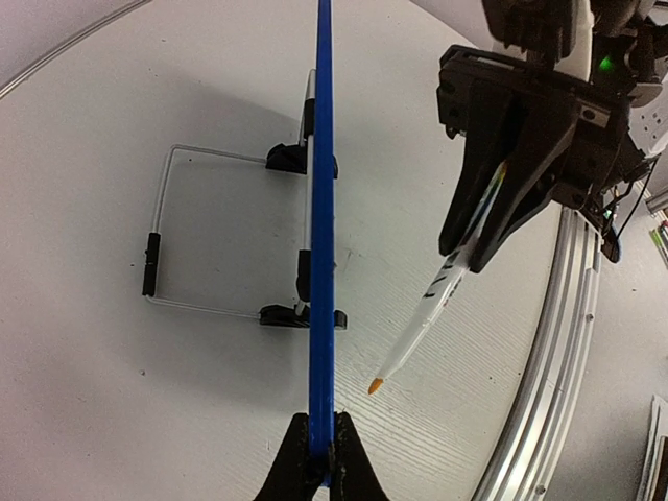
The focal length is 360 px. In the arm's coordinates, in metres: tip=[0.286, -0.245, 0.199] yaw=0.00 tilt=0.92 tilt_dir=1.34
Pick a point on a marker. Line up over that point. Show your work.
Marker: at (453, 270)
Going straight down, the gripper lands at: (257, 406)
Error right in the image ≈ 0.059 m
Error up in the image ≈ 0.057 m
Image right, in the arm's axes = (cos(yaw), sin(yaw)) = (cos(0.00), sin(0.00)) = (1.000, 0.000)
Image up, in the arm's axes = (-sin(yaw), cos(yaw)) = (0.000, 1.000)
Move = error right × image right + error up × image up = 0.059 × (1.000, 0.000) + 0.057 × (0.000, 1.000) = (0.059, 0.057) m
New position = tip + move = (0.286, -0.245) + (0.059, 0.057) = (0.345, -0.188) m
Length of the move = √(0.059² + 0.057²) = 0.082 m
Lined up to begin with (within 0.02 m)? 0.082 ≥ 0.02, so no
